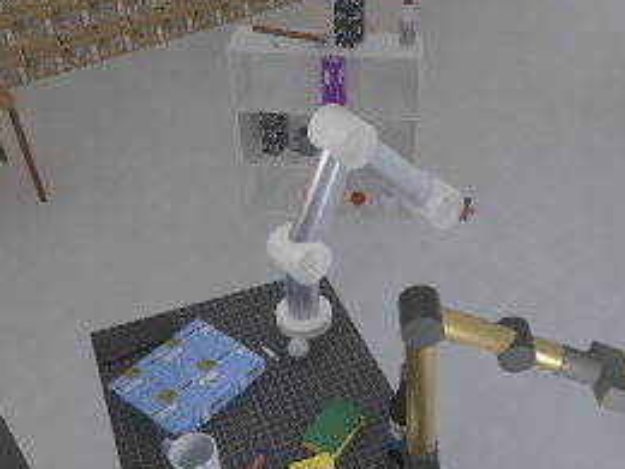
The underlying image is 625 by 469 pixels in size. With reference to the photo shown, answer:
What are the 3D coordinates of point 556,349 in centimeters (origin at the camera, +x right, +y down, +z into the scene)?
(35.6, 17.2, 102.4)

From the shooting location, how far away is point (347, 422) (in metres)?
1.332

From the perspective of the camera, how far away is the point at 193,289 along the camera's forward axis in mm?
2778

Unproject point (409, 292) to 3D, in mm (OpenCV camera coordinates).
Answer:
(129, 79, 952)

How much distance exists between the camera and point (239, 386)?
1.424m

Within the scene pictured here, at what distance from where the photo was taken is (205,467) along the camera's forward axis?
1.217 meters

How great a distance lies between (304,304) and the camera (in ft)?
4.921

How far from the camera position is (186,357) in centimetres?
147.1

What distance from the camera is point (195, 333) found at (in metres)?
1.520

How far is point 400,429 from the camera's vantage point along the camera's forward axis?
3.996ft

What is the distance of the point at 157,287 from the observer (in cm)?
279.7
